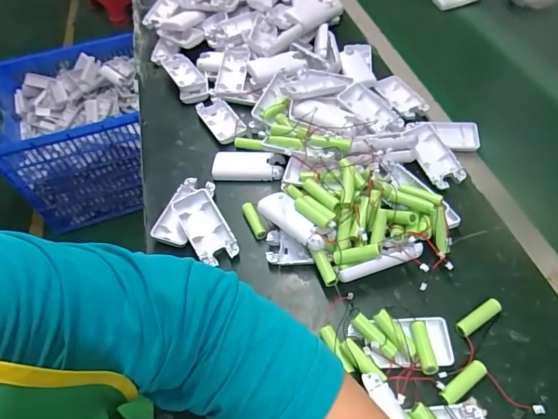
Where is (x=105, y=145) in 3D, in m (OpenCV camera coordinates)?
(-0.529, -0.197, 1.274)

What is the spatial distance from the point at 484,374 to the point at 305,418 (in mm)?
186

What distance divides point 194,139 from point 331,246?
28.8 centimetres

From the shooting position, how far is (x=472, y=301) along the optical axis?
0.402 meters

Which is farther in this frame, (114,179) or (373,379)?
(114,179)

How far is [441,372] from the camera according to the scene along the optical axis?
1.188 ft

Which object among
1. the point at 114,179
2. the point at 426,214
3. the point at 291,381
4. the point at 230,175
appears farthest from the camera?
the point at 114,179

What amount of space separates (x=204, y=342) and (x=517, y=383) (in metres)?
0.287

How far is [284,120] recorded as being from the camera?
533 mm

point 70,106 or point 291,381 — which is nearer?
point 291,381

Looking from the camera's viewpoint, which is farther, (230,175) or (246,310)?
(230,175)

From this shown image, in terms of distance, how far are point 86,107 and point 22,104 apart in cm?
25.3

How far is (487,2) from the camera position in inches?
29.20

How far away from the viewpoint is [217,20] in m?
0.735

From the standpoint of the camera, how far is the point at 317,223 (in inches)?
16.99

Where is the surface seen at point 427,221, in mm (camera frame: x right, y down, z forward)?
(162, 13, 424)

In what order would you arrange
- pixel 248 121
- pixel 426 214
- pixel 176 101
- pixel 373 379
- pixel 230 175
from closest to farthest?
1. pixel 373 379
2. pixel 426 214
3. pixel 230 175
4. pixel 248 121
5. pixel 176 101

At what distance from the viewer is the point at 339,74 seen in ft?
1.975

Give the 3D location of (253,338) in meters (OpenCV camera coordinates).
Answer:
(-0.017, 0.090, 0.283)

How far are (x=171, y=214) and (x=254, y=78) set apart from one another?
0.258 m

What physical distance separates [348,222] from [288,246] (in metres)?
0.076

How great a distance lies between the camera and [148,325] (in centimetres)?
25.6

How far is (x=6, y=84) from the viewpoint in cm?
148.2
